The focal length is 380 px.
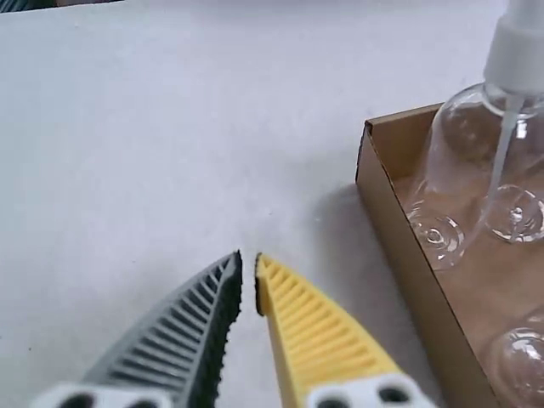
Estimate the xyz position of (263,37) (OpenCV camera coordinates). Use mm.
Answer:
(-9, -146, 337)

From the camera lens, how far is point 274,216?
23.0cm

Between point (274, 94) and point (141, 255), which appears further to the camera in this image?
point (274, 94)

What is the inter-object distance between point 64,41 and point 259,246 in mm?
288

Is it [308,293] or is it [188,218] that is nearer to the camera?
[308,293]

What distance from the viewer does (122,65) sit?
326mm

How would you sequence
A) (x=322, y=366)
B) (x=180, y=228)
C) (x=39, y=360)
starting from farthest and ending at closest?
1. (x=180, y=228)
2. (x=39, y=360)
3. (x=322, y=366)

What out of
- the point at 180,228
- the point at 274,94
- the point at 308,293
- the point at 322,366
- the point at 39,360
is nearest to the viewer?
the point at 322,366

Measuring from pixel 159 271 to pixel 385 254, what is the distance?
125 millimetres

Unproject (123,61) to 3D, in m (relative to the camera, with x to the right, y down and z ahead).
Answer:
(-0.127, -0.122, 0.329)

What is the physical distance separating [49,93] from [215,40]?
5.65 inches

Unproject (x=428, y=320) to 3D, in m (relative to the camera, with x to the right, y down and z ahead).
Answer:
(0.068, 0.051, 0.169)

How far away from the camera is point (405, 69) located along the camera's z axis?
301 millimetres

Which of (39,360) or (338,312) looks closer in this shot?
(338,312)

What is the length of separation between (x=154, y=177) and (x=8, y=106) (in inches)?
6.08

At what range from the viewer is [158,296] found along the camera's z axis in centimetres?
20.5

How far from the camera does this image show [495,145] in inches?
5.47

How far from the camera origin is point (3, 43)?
360 millimetres

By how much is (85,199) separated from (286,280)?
180mm

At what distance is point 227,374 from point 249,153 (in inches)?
5.48

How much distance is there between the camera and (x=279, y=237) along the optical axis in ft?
0.72

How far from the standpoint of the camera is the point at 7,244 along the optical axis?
0.756 feet

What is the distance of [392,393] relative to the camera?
0.08 metres
